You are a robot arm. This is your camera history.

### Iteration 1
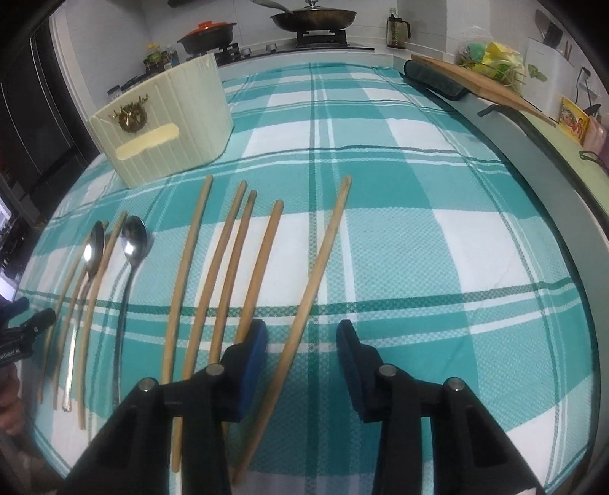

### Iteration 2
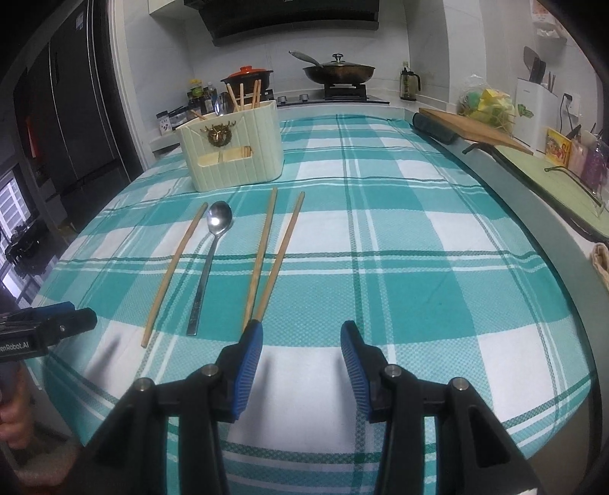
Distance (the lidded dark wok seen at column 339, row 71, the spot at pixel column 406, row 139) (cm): 50
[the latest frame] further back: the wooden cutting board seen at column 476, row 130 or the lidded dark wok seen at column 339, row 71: lidded dark wok
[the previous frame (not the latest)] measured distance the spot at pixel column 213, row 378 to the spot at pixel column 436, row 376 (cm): 11
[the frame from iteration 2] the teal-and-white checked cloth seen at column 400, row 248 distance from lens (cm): 22
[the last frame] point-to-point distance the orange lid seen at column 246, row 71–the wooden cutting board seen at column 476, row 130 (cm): 94
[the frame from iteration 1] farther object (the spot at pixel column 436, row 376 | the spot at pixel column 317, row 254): spot at pixel column 317, row 254
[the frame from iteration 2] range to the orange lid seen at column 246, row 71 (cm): 76
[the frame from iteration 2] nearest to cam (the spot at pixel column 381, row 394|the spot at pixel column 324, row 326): spot at pixel column 381, row 394
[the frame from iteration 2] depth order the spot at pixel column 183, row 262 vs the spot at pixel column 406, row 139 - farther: spot at pixel column 406, row 139
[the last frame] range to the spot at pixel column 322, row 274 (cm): 21
